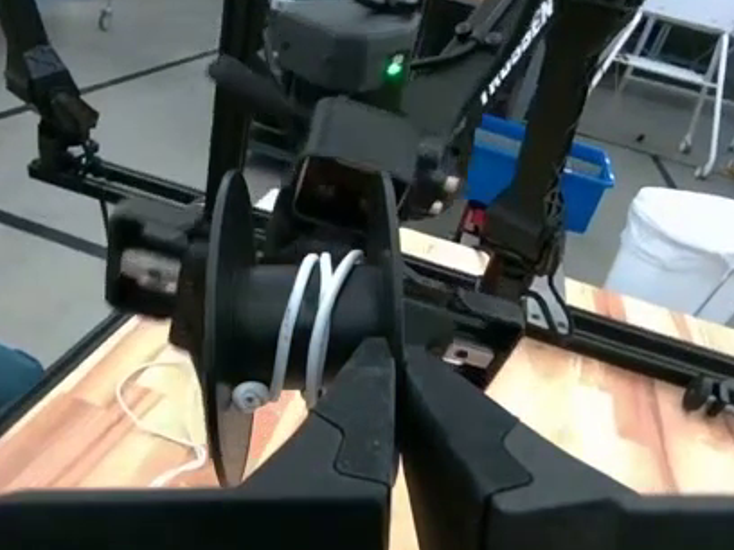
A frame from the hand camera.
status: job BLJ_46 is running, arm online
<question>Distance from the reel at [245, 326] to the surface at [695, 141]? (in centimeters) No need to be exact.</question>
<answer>512</answer>
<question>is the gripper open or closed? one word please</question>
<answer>closed</answer>
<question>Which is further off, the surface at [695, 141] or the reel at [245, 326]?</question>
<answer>surface at [695, 141]</answer>
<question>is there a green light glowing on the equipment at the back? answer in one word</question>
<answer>yes</answer>
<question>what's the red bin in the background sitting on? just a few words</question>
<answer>the bin's blue, on the floor</answer>
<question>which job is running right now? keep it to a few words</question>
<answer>job BLJ_46</answer>
